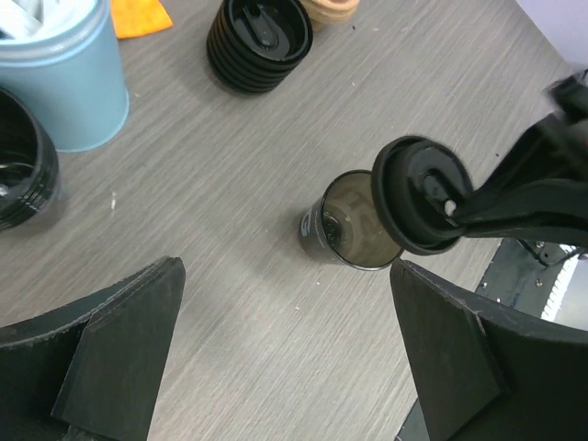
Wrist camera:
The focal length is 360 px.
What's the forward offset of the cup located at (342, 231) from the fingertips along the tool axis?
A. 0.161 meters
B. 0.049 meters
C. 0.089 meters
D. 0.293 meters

A

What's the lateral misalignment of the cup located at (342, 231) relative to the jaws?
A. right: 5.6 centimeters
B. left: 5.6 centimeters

A

